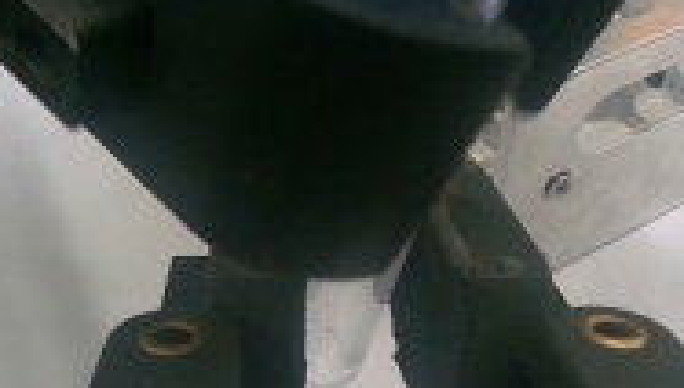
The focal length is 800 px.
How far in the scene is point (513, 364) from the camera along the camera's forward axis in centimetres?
9.2

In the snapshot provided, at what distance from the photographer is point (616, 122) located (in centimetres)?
20.1

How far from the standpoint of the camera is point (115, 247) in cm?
24.3

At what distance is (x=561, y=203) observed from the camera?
20.5 centimetres

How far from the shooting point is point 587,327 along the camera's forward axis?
0.089 metres

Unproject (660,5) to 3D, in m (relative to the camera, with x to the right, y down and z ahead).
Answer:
(0.072, -0.043, 0.188)

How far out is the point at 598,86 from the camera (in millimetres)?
179

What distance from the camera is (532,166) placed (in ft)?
0.616

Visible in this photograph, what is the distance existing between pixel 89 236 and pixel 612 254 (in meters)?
0.157

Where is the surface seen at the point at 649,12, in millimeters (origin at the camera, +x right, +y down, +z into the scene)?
(69, -41, 186)

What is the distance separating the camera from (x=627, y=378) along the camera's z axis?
3.14 inches

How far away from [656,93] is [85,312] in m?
0.165

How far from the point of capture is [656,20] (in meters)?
0.184

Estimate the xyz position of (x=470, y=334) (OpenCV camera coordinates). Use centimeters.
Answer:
(1.4, 1.6, 9.0)
